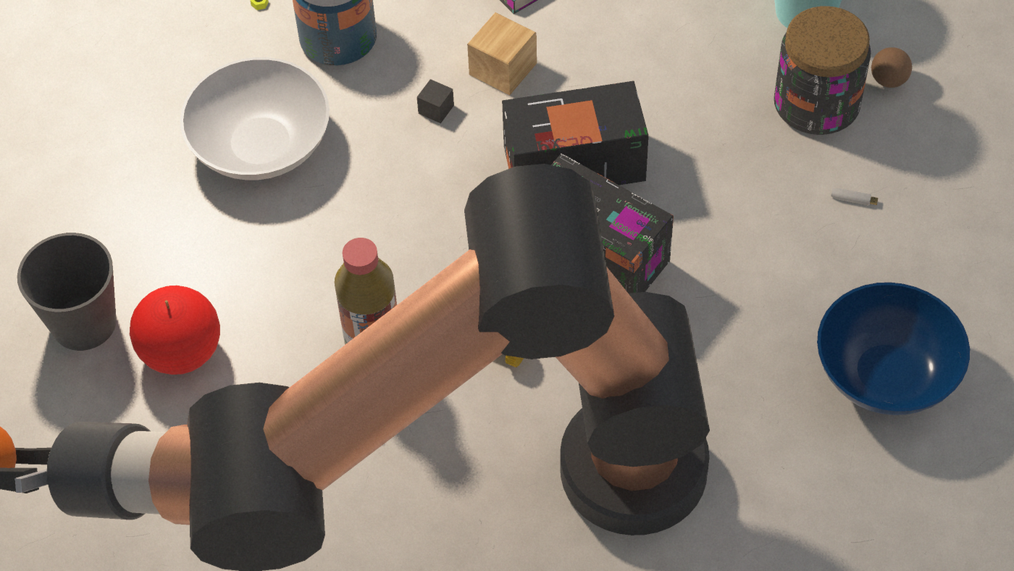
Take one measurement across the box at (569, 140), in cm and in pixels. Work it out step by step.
Physical span ≈ 13.4 cm
Edge pixels: (505, 150), (647, 129)
Apparent span = sqrt((647 - 505)^2 + (150 - 129)^2) = 144 px
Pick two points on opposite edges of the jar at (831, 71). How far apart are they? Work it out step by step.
Physical span ≈ 8.3 cm
Edge pixels: (779, 64), (866, 76)
Apparent span = sqrt((866 - 779)^2 + (76 - 64)^2) = 88 px
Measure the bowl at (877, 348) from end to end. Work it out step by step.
Physical span ≈ 13.3 cm
Edge pixels: (818, 348), (969, 348)
Apparent span = 969 - 818 = 151 px
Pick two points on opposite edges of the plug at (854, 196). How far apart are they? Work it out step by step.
Physical span ≈ 4.4 cm
Edge pixels: (831, 192), (877, 201)
Apparent span = sqrt((877 - 831)^2 + (201 - 192)^2) = 47 px
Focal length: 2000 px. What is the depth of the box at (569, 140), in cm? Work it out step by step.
Distance from the camera = focal length * physical span / apparent span = 2000 * 13.4 / 144 = 186.1 cm
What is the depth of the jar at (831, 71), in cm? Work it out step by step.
Distance from the camera = focal length * physical span / apparent span = 2000 * 8.3 / 88 = 188.6 cm
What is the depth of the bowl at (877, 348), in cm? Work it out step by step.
Distance from the camera = focal length * physical span / apparent span = 2000 * 13.3 / 151 = 176.2 cm
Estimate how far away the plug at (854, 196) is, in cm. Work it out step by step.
Distance from the camera = focal length * physical span / apparent span = 2000 * 4.4 / 47 = 187.2 cm
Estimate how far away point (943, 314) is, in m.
1.797
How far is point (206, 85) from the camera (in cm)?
196.3
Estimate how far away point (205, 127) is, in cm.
196.2
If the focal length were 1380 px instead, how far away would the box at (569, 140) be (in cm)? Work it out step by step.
Distance from the camera = focal length * physical span / apparent span = 1380 * 13.4 / 144 = 128.4 cm
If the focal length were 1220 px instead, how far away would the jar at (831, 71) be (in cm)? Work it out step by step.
Distance from the camera = focal length * physical span / apparent span = 1220 * 8.3 / 88 = 115.1 cm
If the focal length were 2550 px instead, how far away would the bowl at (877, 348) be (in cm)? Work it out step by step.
Distance from the camera = focal length * physical span / apparent span = 2550 * 13.3 / 151 = 224.6 cm
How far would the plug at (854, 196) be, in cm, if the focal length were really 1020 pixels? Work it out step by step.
Distance from the camera = focal length * physical span / apparent span = 1020 * 4.4 / 47 = 95.5 cm
